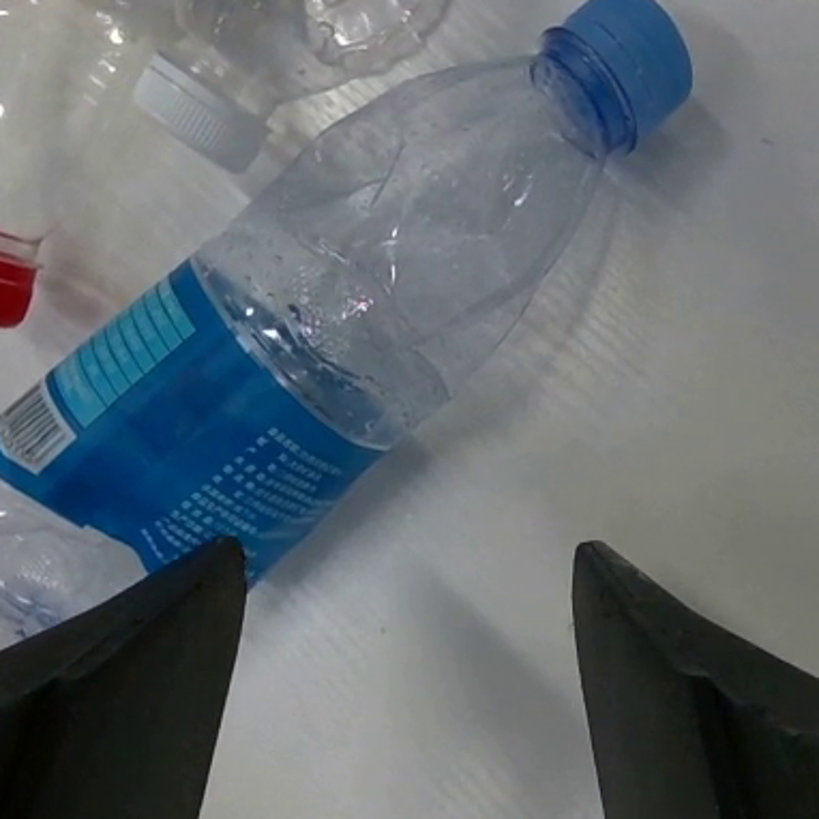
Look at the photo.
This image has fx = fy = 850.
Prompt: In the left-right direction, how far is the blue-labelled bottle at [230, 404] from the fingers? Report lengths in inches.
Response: 1.5in to the left

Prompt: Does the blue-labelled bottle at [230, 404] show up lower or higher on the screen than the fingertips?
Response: higher

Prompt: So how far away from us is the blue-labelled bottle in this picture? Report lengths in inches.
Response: 7.0in

